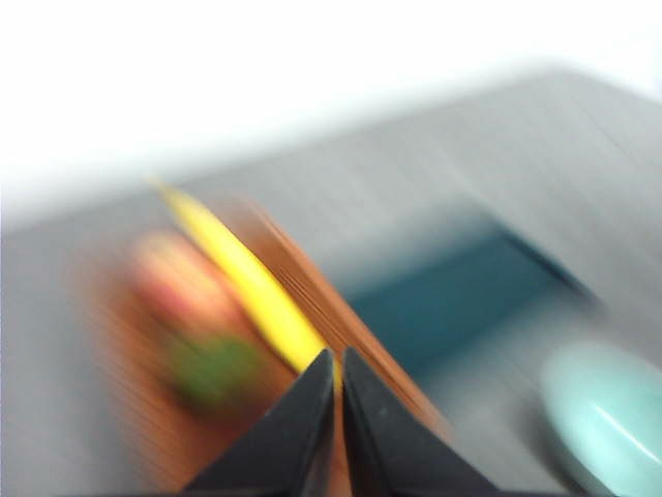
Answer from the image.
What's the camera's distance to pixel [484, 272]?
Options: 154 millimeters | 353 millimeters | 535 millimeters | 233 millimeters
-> 535 millimeters
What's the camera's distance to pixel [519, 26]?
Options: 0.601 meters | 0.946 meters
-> 0.946 meters
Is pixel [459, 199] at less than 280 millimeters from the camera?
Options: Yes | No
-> No
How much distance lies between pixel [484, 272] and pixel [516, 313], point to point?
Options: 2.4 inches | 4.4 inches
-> 2.4 inches
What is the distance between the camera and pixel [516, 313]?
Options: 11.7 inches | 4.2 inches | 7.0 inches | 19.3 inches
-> 19.3 inches
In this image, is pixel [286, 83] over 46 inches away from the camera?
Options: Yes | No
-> No
